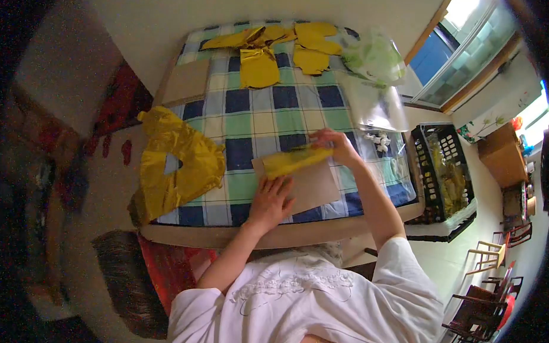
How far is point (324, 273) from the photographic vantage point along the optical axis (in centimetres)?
29.1

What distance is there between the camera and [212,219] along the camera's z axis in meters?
0.43

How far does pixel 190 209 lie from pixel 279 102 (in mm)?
392

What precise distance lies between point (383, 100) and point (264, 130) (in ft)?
1.44

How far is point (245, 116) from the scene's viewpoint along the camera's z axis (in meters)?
0.50

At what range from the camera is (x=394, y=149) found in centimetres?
50.4

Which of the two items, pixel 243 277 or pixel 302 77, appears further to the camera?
pixel 302 77

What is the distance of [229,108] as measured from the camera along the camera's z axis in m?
0.51

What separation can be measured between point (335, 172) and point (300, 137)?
13.3 cm

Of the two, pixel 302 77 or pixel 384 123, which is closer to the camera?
pixel 384 123

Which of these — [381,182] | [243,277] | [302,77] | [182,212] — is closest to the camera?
[243,277]

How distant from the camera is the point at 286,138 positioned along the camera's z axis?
0.49m

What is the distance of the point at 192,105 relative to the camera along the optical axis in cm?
51.0

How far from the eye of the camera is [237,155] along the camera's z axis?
1.546 ft

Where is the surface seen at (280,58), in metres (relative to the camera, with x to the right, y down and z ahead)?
(0.020, -0.410, 0.568)

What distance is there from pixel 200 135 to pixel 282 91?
0.28 m

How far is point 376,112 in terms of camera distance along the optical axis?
1.679 ft

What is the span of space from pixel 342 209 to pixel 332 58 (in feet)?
1.81

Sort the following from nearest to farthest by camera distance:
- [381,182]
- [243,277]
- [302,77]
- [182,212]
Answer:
[243,277] → [182,212] → [381,182] → [302,77]

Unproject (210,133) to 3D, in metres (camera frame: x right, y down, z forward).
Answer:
(-0.181, -0.108, 0.487)

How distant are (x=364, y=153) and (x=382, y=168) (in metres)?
0.07

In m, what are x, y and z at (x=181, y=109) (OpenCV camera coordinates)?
(-0.301, -0.202, 0.511)
